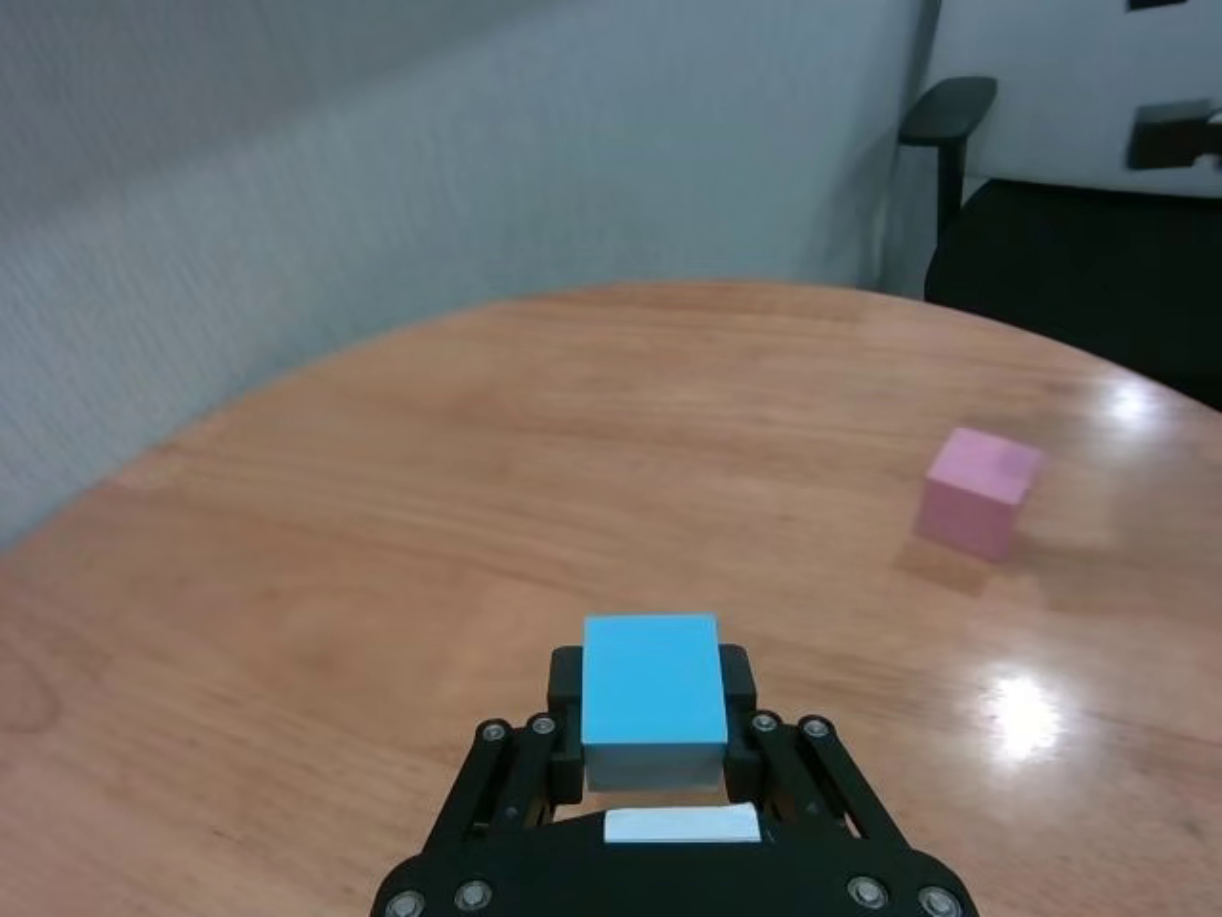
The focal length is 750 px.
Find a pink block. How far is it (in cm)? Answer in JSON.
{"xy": [978, 482], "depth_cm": 25.2}
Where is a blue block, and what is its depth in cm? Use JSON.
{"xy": [652, 667], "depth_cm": 15.9}
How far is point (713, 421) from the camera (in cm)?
34.4
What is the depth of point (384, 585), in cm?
30.2
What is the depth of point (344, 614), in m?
0.294
